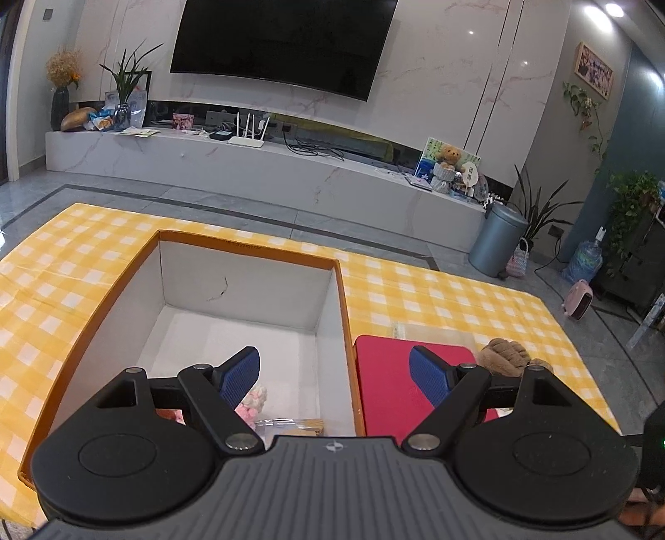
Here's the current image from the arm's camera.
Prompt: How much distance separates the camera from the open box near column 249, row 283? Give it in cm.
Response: 35 centimeters

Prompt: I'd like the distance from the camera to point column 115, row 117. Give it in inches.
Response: 53 inches

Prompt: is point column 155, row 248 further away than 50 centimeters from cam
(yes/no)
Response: No

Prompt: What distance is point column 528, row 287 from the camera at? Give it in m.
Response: 1.71 meters

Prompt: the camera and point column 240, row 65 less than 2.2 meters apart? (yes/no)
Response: Yes

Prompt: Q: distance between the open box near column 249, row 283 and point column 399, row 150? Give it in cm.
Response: 167 centimeters

